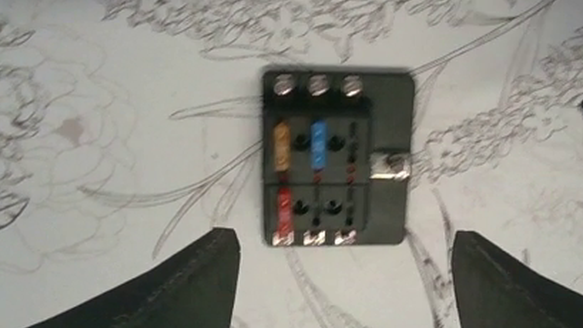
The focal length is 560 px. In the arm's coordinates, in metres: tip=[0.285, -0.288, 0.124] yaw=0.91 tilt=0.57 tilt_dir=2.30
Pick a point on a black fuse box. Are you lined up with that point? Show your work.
Black fuse box: at (337, 124)
Going straight down, the gripper lands at: (309, 149)
Gap right in the picture ≈ 0.012 m
Gap up in the picture ≈ 0.008 m
Picture right, in the arm's axes = (cos(yaw), sin(yaw)) = (cos(0.91), sin(0.91)) = (0.614, 0.790)
Picture up, in the arm's axes = (-sin(yaw), cos(yaw)) = (-0.790, 0.614)
Move = gap right × picture right + gap up × picture up = 0.012 × (0.614, 0.790) + 0.008 × (-0.790, 0.614) = (0.001, 0.014) m
New position = tip + move = (0.285, -0.288) + (0.001, 0.014) = (0.286, -0.274) m
Length of the move = √(0.001² + 0.014²) = 0.014 m
Lined up (within 0.02 m)? 0.014 < 0.02, so yes
